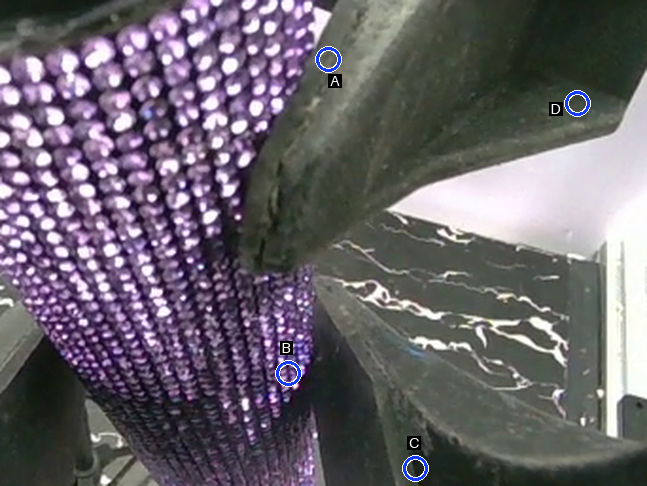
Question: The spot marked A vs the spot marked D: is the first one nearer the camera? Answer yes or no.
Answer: Yes

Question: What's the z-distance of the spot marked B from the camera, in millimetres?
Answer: 111 mm

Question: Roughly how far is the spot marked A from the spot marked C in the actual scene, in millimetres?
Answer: 36 mm

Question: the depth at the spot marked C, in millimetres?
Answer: 67 mm

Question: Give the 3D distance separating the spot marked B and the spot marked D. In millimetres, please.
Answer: 58 mm

